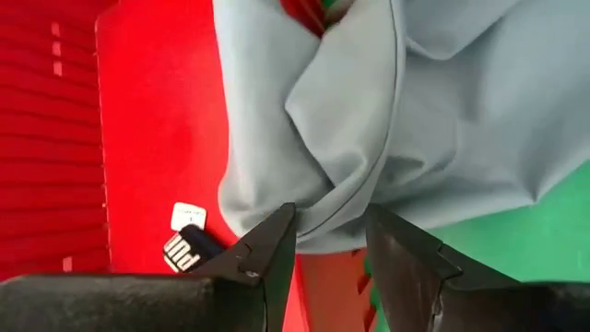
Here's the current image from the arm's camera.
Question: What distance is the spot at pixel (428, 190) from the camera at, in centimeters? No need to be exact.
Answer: 25 cm

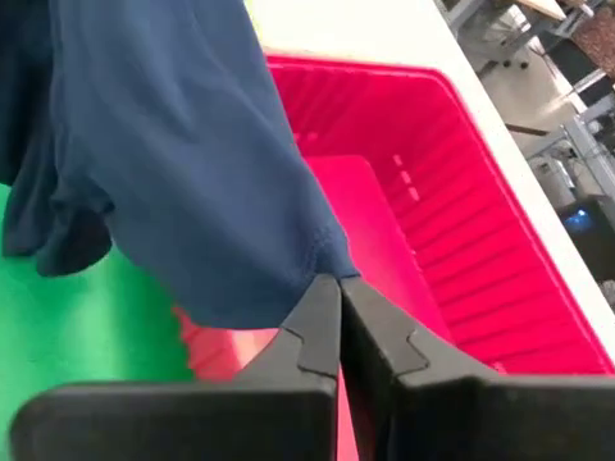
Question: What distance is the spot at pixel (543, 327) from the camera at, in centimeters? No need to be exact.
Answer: 52 cm

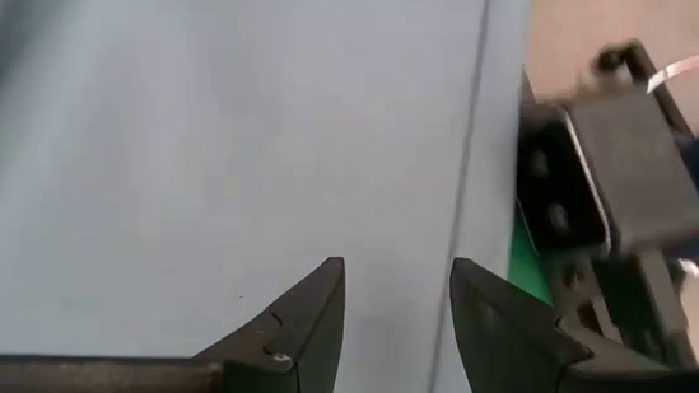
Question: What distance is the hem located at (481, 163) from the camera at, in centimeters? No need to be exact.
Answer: 15 cm

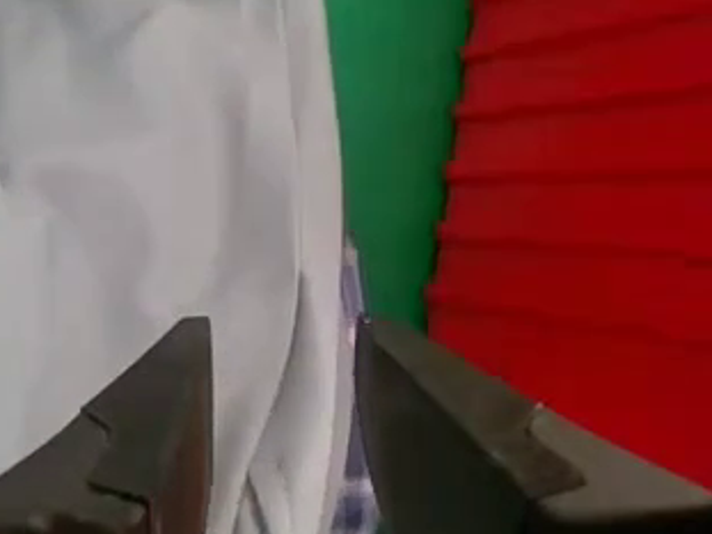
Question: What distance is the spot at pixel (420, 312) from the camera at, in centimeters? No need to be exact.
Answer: 41 cm

